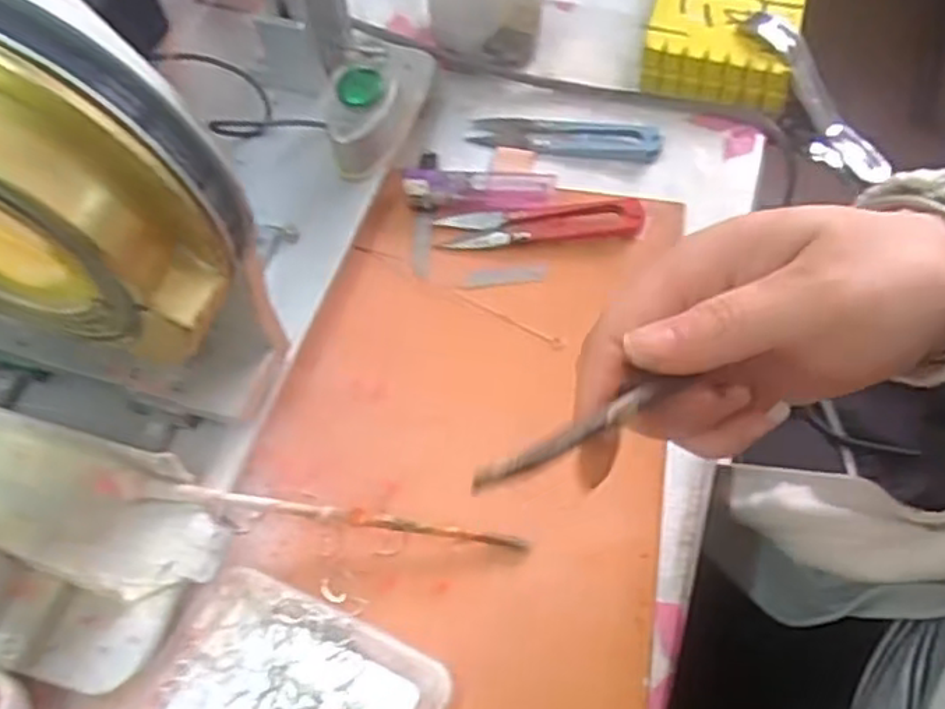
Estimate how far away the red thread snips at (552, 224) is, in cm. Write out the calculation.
Opposite edges: (439, 231), (646, 212)
Real size ≈ 10.4 cm
Size in pixels = √((646 − 439)² + (231 − 212)²) = 208 px
Focal length ≈ 830 px
Depth = focal length × real size ÷ size in pixels = 830 × 10.4 ÷ 208 = 41.5 cm
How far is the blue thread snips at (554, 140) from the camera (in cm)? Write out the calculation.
Opposite edges: (470, 130), (662, 145)
Real size ≈ 10.3 cm
Size in pixels = √((662 − 470)² + (145 − 130)²) = 193 px
Depth = focal length × real size ÷ size in pixels = 830 × 10.3 ÷ 193 = 44.3 cm
